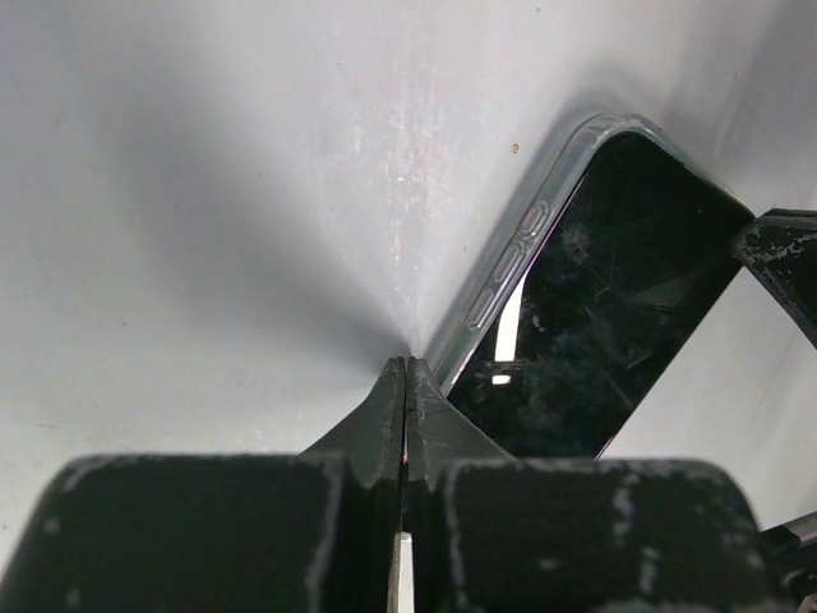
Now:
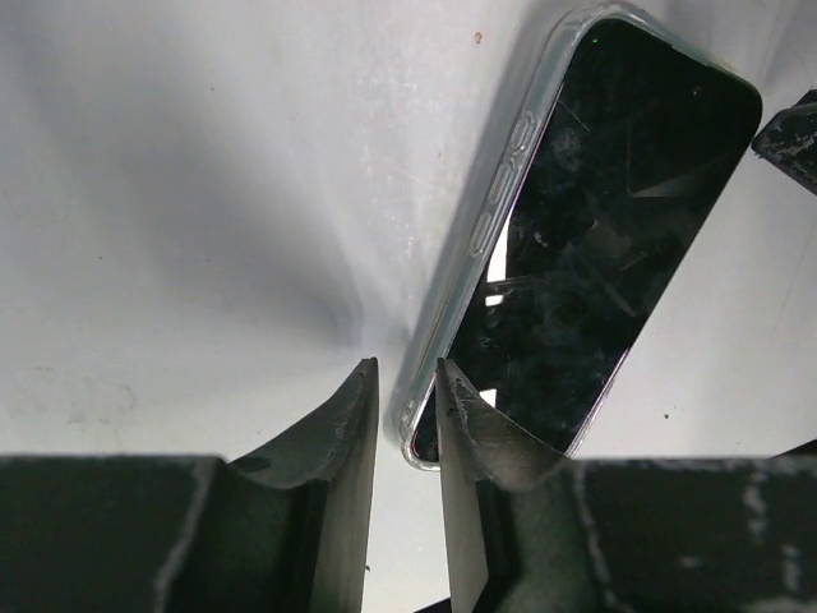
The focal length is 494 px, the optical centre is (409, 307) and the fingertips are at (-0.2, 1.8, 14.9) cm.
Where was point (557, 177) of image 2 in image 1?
[563, 267]
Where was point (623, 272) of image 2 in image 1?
[614, 366]
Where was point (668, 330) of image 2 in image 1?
[648, 423]
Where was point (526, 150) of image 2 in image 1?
[537, 236]
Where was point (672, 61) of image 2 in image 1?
[680, 178]
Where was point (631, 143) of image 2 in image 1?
[635, 246]
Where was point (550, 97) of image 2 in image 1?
[566, 192]
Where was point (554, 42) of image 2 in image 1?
[576, 142]
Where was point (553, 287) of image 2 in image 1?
[543, 372]
